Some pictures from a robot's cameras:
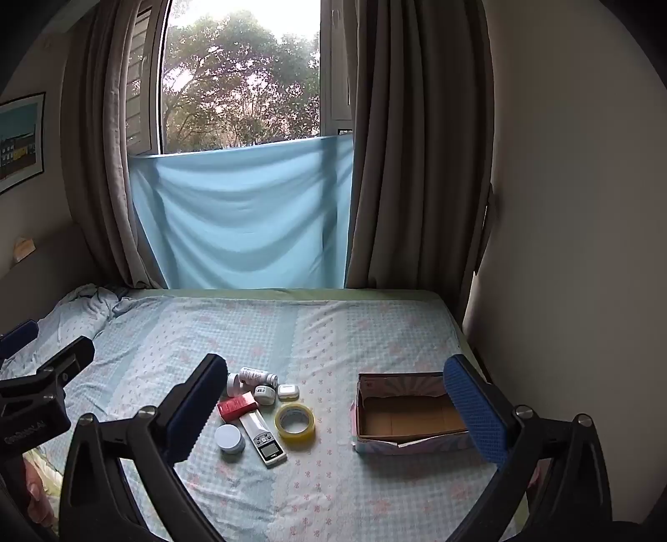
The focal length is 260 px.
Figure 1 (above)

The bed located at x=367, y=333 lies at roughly 847 mm from the camera.
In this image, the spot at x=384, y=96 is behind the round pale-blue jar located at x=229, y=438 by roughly 217 mm.
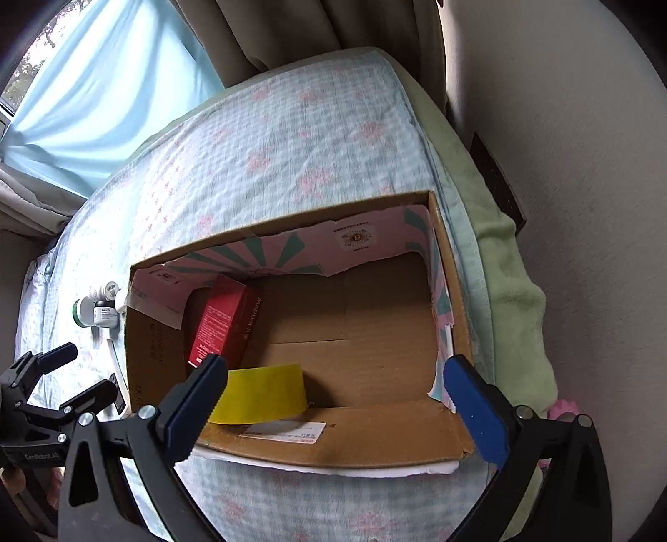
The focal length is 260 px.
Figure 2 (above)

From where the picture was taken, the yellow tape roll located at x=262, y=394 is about 173 mm away.
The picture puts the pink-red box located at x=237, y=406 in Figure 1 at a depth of 572 mm.
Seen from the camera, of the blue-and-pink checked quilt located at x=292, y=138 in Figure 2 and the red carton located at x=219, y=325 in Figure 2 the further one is the blue-and-pink checked quilt.
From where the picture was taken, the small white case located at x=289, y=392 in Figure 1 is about 645 mm away.
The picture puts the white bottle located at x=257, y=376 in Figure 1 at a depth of 657 mm.
